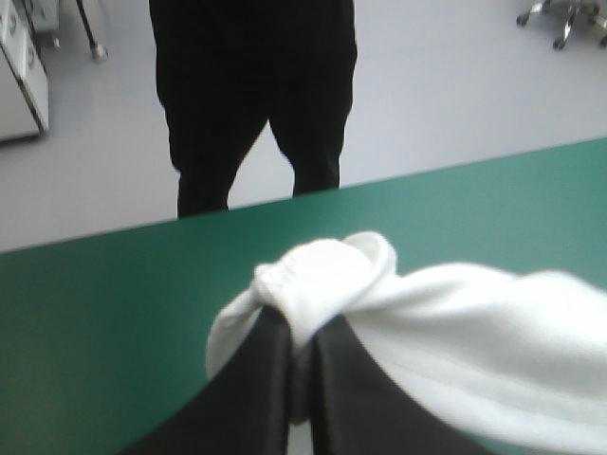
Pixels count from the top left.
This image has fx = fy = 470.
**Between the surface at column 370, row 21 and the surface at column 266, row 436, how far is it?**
3010 mm.

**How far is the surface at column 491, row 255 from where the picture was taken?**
686 mm.

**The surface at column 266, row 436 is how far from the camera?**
62 mm.

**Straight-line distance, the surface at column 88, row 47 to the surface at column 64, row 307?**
2452 mm.

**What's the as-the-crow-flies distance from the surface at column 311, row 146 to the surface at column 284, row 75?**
242 mm.

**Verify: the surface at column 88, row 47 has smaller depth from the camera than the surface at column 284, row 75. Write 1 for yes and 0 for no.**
0

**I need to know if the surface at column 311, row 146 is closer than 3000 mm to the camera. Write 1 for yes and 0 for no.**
1

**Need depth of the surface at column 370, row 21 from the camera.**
2820 mm.

